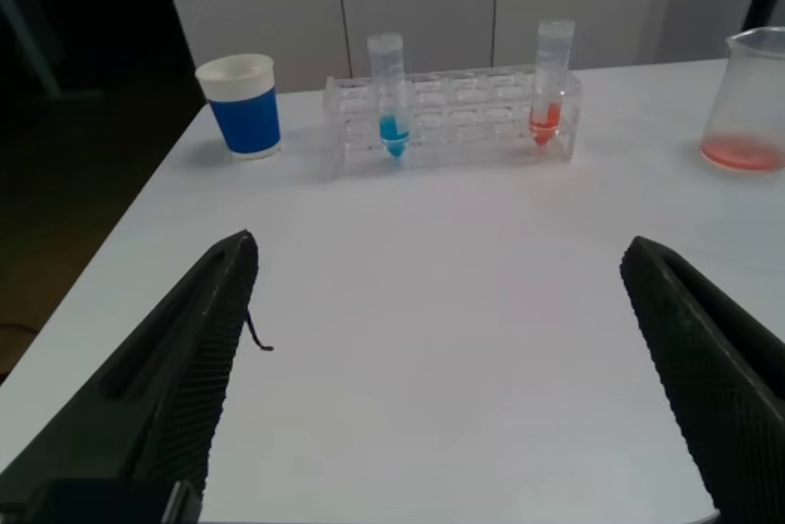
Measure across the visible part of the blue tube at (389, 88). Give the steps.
Real size ≈ 11.3 cm
Opposite edges: (383, 33), (397, 158)
Apparent size = sqrt((397 - 383)^2 + (158 - 33)^2) = 126 px
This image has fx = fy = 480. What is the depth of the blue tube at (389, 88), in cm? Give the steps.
Depth = focal length * real size / apparent size = 480 * 11.3 / 126 = 43.0 cm
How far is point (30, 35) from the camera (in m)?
2.93
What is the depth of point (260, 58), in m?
0.51
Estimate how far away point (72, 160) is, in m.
2.33
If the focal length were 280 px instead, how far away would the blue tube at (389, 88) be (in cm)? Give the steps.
Depth = focal length * real size / apparent size = 280 * 11.3 / 126 = 25.1 cm
